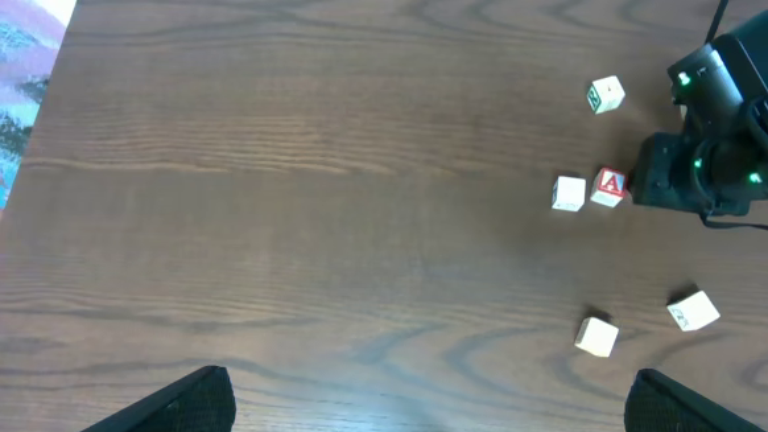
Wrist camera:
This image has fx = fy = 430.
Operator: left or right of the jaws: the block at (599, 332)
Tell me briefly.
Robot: Right, I think.
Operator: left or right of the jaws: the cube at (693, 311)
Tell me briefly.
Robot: Right, I think.
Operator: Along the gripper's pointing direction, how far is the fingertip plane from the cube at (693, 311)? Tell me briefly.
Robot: About 28.8 cm, forward only.
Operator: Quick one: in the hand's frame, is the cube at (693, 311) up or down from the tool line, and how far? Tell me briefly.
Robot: You'd move 18.6 cm down.
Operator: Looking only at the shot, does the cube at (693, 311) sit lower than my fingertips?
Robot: No.
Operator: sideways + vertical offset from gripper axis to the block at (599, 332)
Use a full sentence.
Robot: Move the gripper 17.8 cm to the right and 20.5 cm down.
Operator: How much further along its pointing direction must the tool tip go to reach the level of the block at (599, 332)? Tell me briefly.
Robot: 27.9 cm from the fingertips.
